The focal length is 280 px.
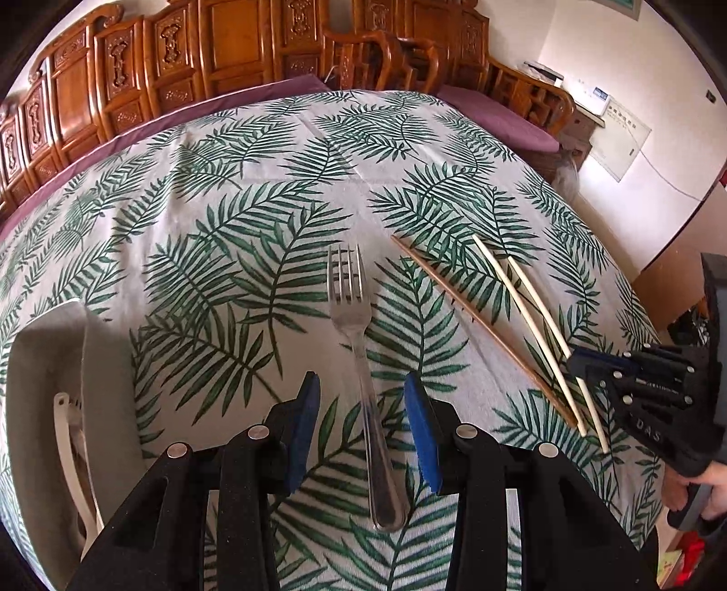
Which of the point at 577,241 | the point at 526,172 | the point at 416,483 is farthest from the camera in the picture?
the point at 526,172

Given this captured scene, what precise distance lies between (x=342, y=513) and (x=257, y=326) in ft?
0.40

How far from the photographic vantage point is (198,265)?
18.6 centimetres

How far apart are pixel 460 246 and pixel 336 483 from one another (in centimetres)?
20.0

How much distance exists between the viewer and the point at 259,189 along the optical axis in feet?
0.77

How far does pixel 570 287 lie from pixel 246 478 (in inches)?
11.50

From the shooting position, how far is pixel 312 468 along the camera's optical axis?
0.430 feet

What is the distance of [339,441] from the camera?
14.1 cm

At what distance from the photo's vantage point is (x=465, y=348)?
6.95 inches

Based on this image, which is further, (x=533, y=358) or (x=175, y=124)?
(x=175, y=124)

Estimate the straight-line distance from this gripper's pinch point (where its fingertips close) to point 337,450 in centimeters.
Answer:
4.4

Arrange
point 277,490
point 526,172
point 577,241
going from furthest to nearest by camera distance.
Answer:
point 526,172 → point 577,241 → point 277,490

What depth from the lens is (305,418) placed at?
3.78 inches

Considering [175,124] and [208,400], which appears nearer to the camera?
[208,400]

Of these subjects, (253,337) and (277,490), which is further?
(253,337)

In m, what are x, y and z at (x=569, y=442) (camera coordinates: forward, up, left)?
(0.146, -0.097, -0.151)

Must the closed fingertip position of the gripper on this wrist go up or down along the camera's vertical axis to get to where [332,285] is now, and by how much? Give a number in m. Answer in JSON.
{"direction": "up", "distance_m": 0.051}

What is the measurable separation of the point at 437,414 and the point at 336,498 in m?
0.08

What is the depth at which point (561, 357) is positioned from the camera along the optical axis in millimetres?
181

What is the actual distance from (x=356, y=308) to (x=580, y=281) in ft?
0.78

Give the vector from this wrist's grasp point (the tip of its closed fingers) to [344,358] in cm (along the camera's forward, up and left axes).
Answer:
(3.5, 0.5, 1.1)

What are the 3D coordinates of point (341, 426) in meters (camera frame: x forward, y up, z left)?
(0.145, -0.064, 0.012)

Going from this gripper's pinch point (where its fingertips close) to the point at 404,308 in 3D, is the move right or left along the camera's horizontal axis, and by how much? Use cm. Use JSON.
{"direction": "right", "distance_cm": 2.8}

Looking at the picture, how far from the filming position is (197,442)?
0.13 meters

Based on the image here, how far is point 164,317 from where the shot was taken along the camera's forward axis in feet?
0.54

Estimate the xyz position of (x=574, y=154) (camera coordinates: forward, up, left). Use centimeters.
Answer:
(102.9, 85.1, -115.9)

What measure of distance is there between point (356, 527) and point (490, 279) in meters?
0.20
